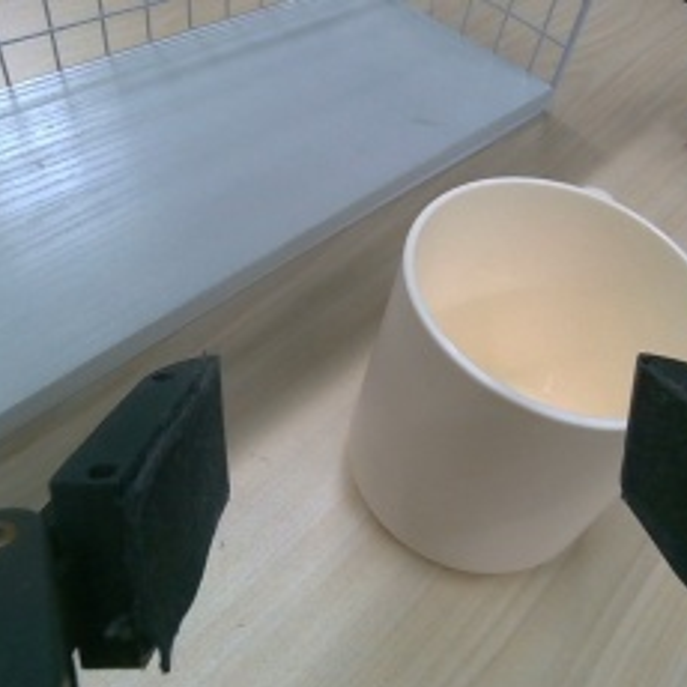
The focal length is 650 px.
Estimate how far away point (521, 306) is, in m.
0.216
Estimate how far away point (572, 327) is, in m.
0.210
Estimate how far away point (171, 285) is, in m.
0.237
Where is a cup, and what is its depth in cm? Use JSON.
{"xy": [548, 288], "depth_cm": 20.7}
